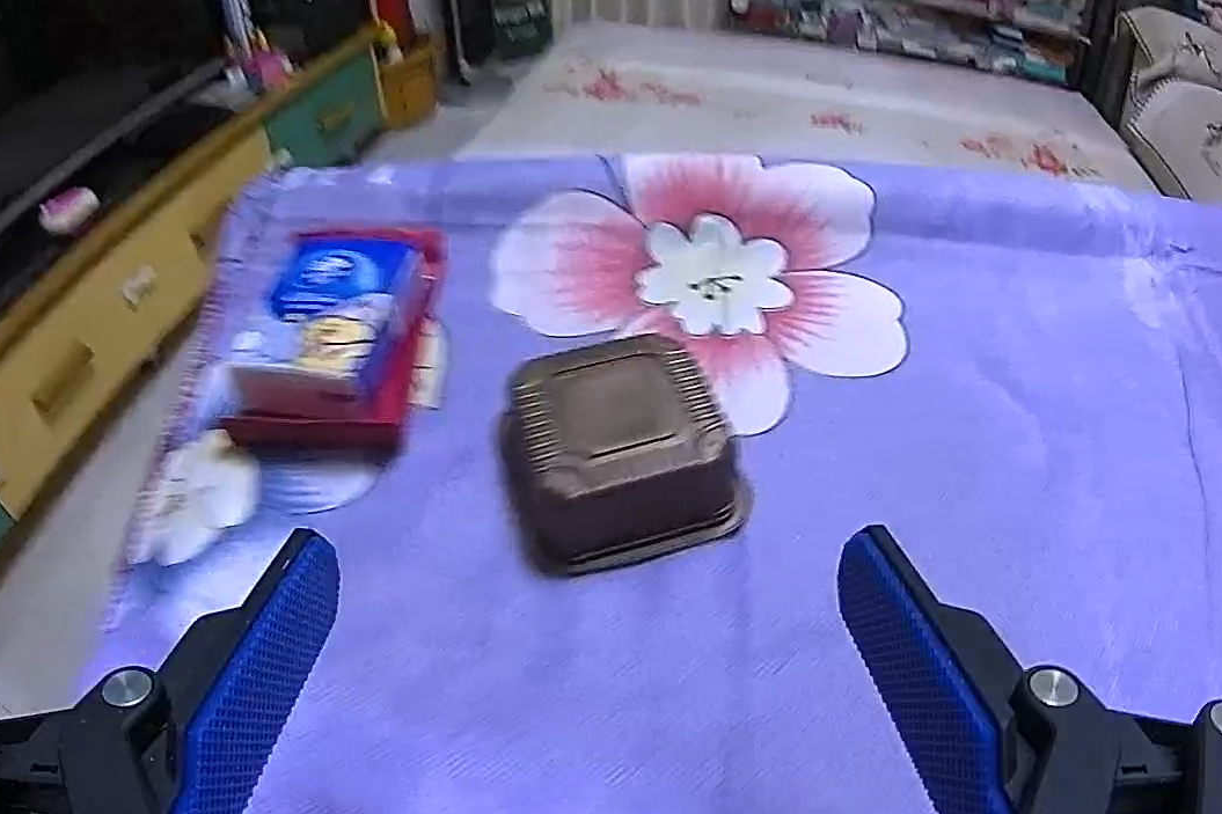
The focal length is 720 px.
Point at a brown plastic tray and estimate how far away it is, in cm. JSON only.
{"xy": [614, 449], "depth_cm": 18.9}
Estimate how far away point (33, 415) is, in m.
0.96
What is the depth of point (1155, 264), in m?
0.27
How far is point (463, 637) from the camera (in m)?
0.18
